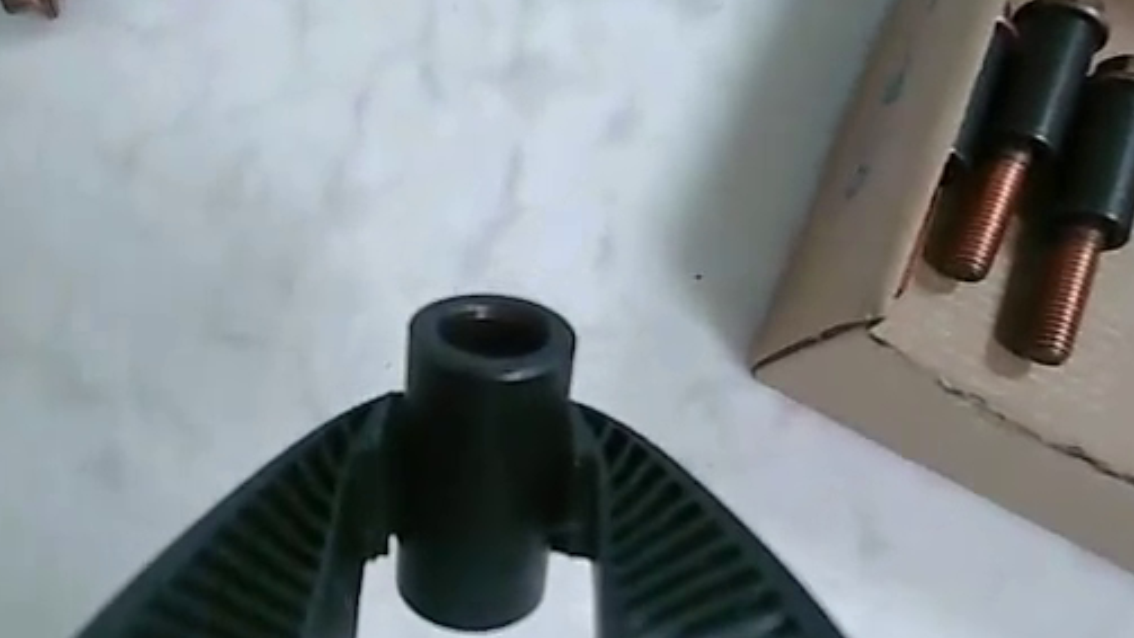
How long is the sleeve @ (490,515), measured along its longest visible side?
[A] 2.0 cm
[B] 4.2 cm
B
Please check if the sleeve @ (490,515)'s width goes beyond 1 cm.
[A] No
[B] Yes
B
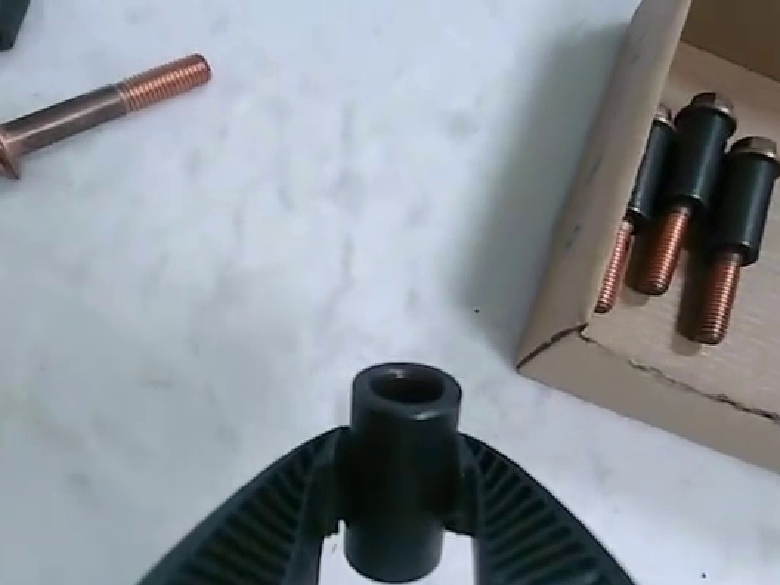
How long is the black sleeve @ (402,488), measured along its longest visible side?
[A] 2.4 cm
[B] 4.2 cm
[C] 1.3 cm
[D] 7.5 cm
B
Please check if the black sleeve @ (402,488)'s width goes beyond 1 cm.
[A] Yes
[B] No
A
